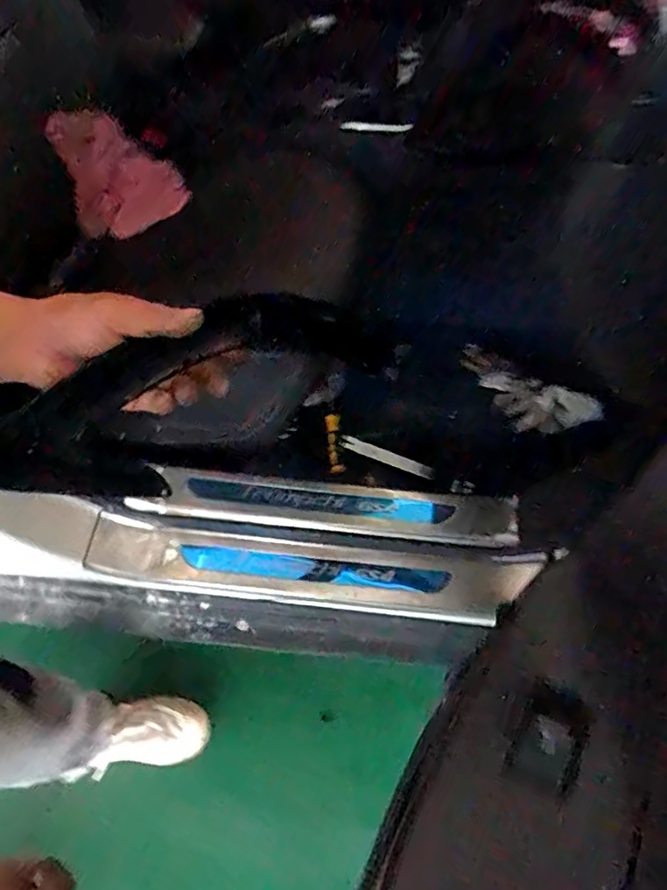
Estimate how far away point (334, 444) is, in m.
0.94
